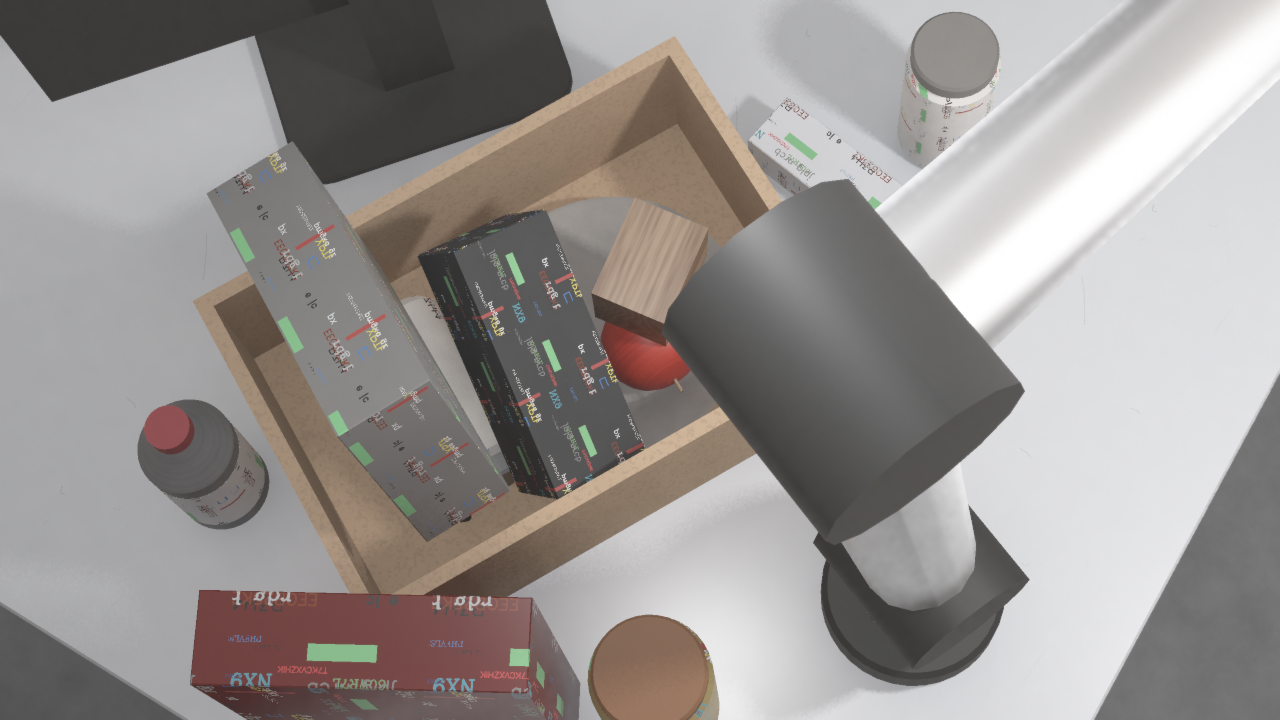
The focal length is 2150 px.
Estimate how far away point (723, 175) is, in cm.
154.2
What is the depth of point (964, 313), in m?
0.809
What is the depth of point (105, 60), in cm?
150.1
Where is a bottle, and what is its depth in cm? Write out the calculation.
Location: (203, 464)
Endpoints: (170, 499), (235, 428)
Span in the image = sqrt((235 - 170)^2 + (499 - 428)^2) = 96 px
True span ≈ 6.4 cm
Distance from the camera = focal length * true span / span in the image = 2150 * 6.4 / 96 = 143.3 cm
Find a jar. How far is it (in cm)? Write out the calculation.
Location: (652, 672)
Endpoints: (589, 667), (712, 667)
Span in the image = 712 - 589 = 123 px
True span ≈ 7.7 cm
Distance from the camera = focal length * true span / span in the image = 2150 * 7.7 / 123 = 134.6 cm
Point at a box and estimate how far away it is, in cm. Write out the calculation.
Location: (356, 343)
Endpoints: (251, 166), (458, 522)
Span in the image = sqrt((458 - 251)^2 + (522 - 166)^2) = 412 px
True span ≈ 26.3 cm
Distance from the camera = focal length * true span / span in the image = 2150 * 26.3 / 412 = 137.2 cm
